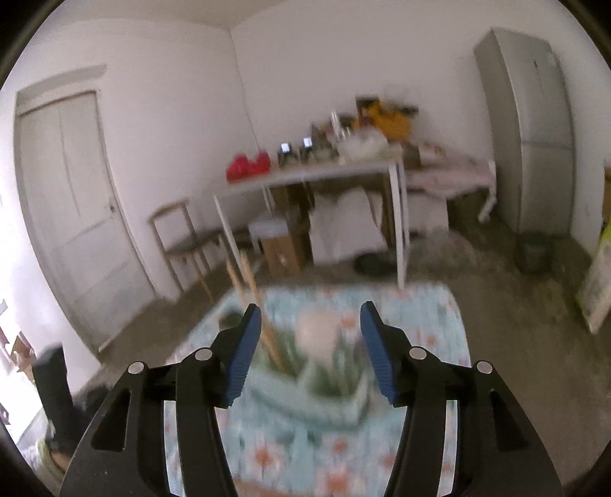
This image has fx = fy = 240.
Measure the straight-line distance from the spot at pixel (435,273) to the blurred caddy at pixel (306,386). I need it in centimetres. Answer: Roughly 126.3 cm in a straight line.
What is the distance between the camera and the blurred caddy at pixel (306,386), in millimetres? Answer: 214 mm.
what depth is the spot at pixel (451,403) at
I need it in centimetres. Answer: Its depth is about 22.4 cm.
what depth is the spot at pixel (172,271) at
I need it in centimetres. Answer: Looks like 156.4 cm.
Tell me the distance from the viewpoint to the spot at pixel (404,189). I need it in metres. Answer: Estimated at 1.401 m.
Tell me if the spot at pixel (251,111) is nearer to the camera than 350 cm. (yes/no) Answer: Yes
